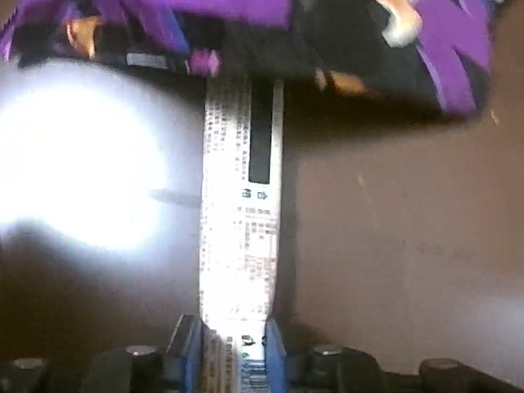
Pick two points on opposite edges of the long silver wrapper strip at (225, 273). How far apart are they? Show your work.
Actual size ≈ 2.1 cm
Edges: (198, 273), (276, 274)
Size in the image = √((276 − 198)² + (274 − 273)²) = 78 px
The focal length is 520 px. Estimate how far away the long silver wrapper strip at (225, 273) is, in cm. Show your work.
Depth = focal length × actual size ÷ size in the image = 520 × 2.1 ÷ 78 = 14.0 cm
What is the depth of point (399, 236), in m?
0.180
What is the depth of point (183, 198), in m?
0.188
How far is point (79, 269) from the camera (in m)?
0.186
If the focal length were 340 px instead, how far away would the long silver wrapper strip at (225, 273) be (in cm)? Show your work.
Depth = focal length × actual size ÷ size in the image = 340 × 2.1 ÷ 78 = 9.2 cm
